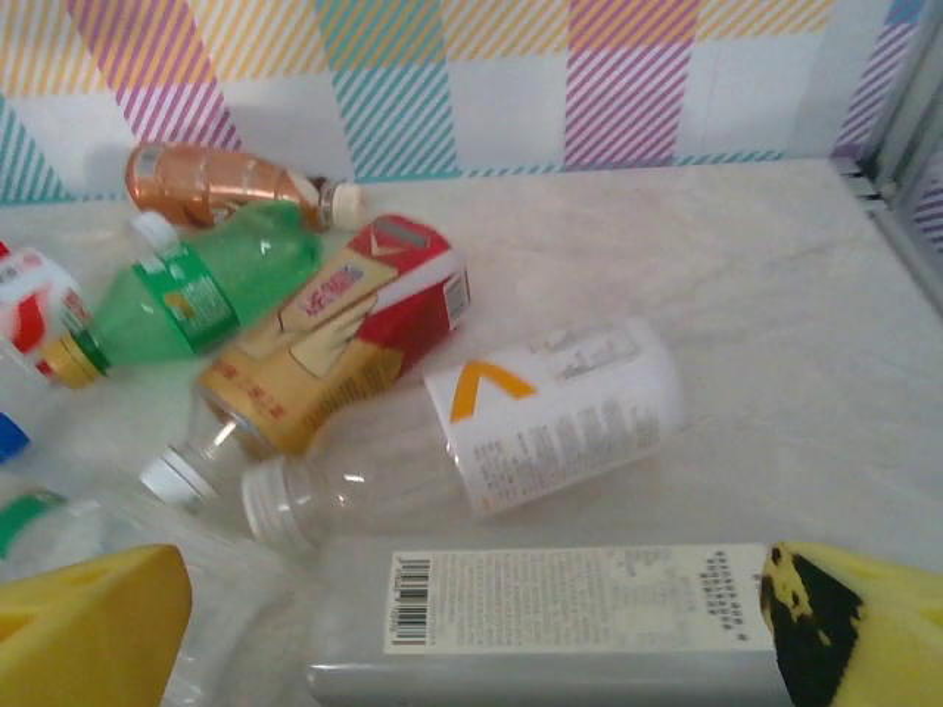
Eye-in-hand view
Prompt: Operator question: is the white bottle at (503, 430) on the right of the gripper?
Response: Yes

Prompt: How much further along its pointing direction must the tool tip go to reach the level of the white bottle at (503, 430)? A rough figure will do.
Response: 5 inches or so.

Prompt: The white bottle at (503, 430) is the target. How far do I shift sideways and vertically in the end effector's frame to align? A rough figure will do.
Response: Move the gripper 1 inch to the right and 2 inches down.

